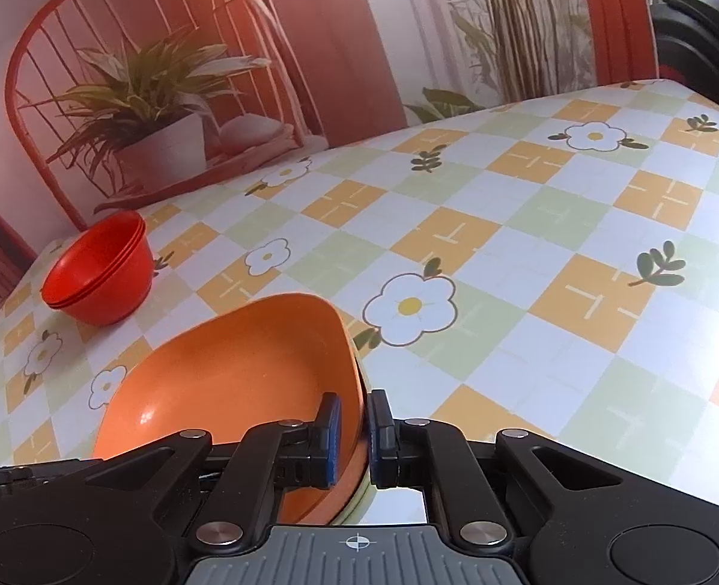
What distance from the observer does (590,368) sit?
19.8cm

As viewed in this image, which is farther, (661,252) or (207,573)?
(661,252)

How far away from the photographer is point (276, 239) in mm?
367

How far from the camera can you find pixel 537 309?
23.5 cm

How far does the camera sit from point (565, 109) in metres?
0.386

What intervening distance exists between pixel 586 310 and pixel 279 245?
238 millimetres

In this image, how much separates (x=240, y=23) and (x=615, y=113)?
435 millimetres

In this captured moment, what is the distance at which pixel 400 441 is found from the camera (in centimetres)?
10.3

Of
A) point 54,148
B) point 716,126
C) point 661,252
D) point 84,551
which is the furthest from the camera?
point 54,148

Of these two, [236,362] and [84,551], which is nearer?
[84,551]

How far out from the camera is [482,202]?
31.7 centimetres

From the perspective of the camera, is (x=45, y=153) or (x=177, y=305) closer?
(x=177, y=305)

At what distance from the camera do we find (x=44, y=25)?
39.0 cm

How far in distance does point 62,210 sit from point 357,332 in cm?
60.2

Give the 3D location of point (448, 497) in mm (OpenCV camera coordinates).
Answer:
(15, 33, 66)

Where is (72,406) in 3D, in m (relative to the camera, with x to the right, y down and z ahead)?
(-0.231, 0.092, 0.301)

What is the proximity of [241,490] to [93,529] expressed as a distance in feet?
0.085

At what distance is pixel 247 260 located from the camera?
36.0cm

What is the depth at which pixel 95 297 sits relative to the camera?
316 mm

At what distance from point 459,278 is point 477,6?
1.351 feet

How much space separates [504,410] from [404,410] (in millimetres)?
50

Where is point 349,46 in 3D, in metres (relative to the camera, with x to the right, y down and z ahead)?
(-0.012, -0.309, 0.506)

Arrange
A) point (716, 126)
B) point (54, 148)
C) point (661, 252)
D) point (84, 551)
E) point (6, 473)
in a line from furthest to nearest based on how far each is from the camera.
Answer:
point (54, 148)
point (716, 126)
point (661, 252)
point (6, 473)
point (84, 551)
